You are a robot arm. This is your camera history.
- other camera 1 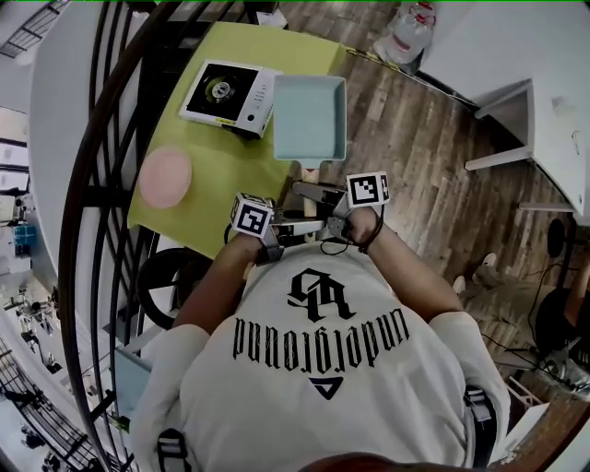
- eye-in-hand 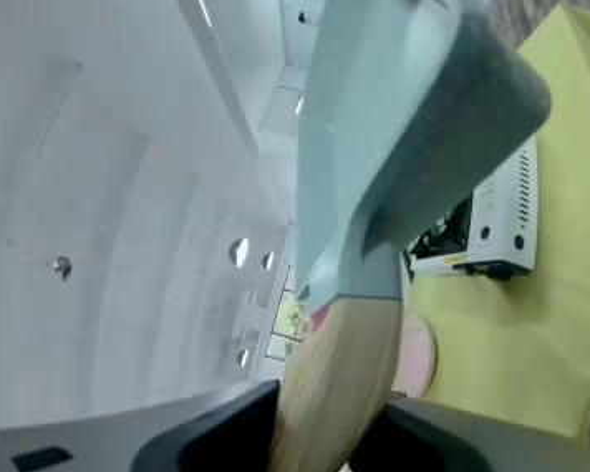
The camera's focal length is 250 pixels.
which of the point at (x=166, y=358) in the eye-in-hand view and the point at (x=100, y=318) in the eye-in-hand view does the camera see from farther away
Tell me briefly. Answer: The point at (x=166, y=358) in the eye-in-hand view.
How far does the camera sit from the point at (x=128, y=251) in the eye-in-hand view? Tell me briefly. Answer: I'd estimate 345 cm.
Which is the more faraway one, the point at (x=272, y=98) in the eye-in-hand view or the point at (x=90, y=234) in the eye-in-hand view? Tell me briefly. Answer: The point at (x=272, y=98) in the eye-in-hand view is deeper.
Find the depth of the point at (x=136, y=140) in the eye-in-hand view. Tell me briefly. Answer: Estimated at 310 cm.
